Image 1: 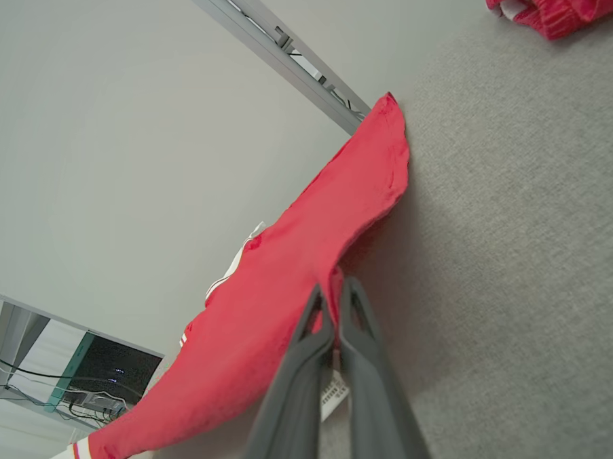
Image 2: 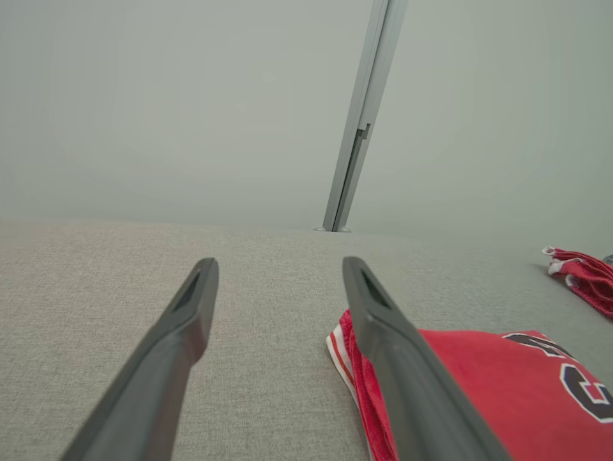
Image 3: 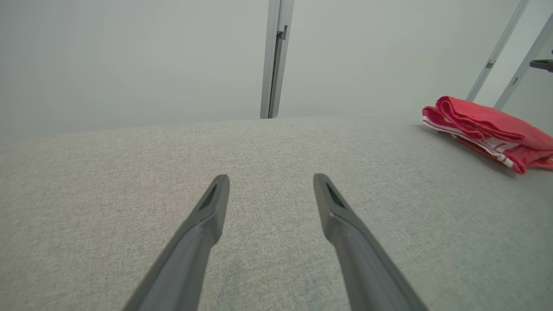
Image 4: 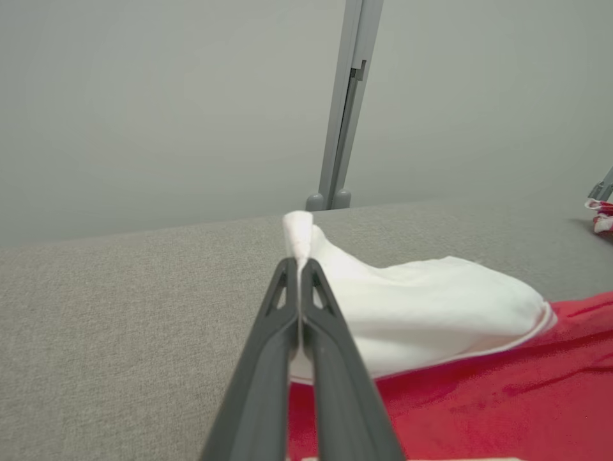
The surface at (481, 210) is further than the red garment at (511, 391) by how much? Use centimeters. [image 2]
around 69.0 centimetres
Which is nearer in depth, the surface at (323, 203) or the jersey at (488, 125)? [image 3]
the surface at (323, 203)
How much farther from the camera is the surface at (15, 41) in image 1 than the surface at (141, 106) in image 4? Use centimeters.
14.8 centimetres
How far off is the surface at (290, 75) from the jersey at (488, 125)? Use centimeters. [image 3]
around 49.5 centimetres
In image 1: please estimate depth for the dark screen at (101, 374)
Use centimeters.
around 149.4 centimetres
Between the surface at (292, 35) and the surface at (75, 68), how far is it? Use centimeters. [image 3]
around 53.1 centimetres
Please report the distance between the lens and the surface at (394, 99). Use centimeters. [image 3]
around 84.6 centimetres
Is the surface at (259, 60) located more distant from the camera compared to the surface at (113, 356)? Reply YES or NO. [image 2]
YES
